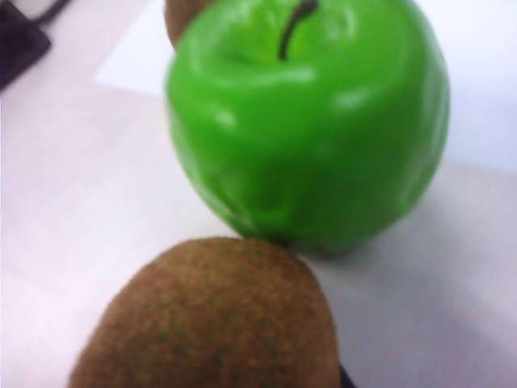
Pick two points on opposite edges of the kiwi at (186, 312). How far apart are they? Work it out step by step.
Actual size ≈ 4.8 cm
Opposite edges: (105, 312), (329, 312)
Size in pixels = 329 - 105 = 224 px
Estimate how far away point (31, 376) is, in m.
0.143
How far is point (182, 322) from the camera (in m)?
0.067
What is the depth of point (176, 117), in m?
0.085
